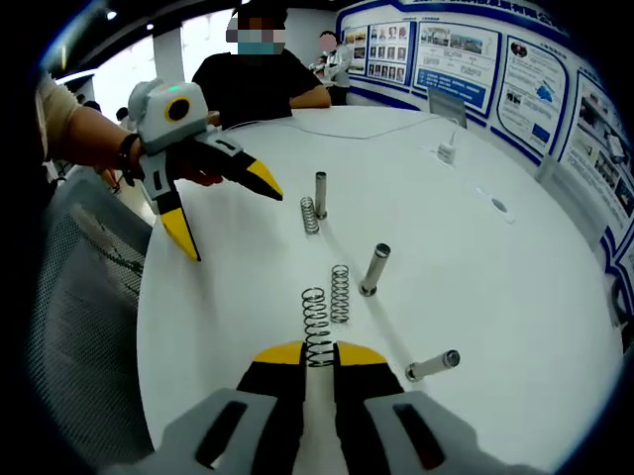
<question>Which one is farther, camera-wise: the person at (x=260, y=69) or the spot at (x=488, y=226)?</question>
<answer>person at (x=260, y=69)</answer>
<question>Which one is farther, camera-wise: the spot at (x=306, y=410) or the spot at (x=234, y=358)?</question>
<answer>spot at (x=234, y=358)</answer>
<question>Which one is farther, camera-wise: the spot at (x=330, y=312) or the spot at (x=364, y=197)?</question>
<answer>spot at (x=364, y=197)</answer>
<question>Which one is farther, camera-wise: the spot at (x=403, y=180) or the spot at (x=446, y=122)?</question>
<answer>spot at (x=446, y=122)</answer>
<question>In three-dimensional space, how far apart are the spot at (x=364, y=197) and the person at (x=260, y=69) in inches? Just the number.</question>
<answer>23.4</answer>
